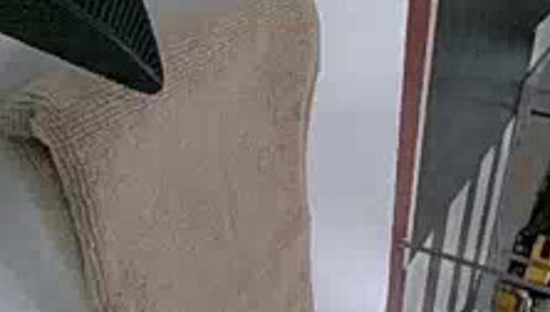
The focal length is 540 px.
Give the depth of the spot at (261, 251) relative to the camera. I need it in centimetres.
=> 35 centimeters
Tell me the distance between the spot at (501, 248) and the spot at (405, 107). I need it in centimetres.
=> 592 centimeters
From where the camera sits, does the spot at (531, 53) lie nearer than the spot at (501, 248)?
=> yes
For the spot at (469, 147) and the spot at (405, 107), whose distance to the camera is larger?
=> the spot at (469, 147)
